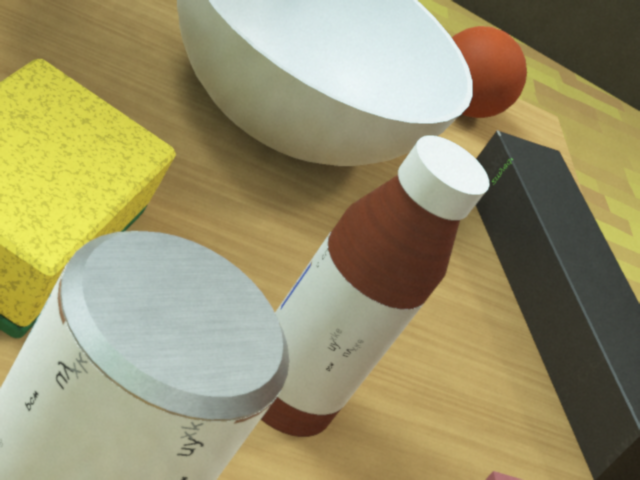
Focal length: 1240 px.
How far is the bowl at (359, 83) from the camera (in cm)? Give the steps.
Actual size ≈ 14.6 cm
Edges: (201, 83), (471, 83)
Size in the image = 471 − 201 = 270 px
Depth = focal length × actual size / size in the image = 1240 × 14.6 / 270 = 67.1 cm
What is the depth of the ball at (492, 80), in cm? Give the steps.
Actual size ≈ 5.4 cm
Edges: (486, 26), (497, 114)
Size in the image = √((497 − 486)² + (114 − 26)²) = 89 px
Depth = focal length × actual size / size in the image = 1240 × 5.4 / 89 = 75.2 cm
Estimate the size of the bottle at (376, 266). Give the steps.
Actual size ≈ 13.6 cm
Edges: (262, 420), (464, 150)
Size in the image = √((464 − 262)² + (420 − 150)²) = 337 px
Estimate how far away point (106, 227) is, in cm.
48.3
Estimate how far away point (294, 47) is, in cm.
71.0
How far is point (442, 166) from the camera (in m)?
0.437
